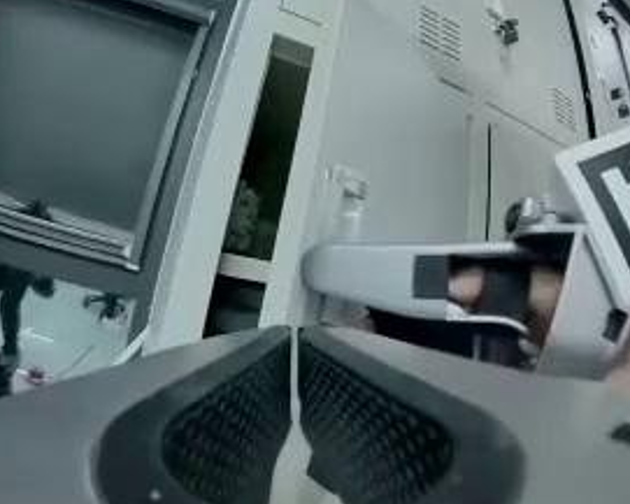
depth reading for point column 138, row 245:
85 cm
deeper of point column 531, row 10 and point column 103, row 166:
point column 103, row 166
point column 591, row 214 distance from viewpoint:
12 cm
camera range to point column 556, row 1:
53 cm
point column 600, row 96 camera distance:
52 cm
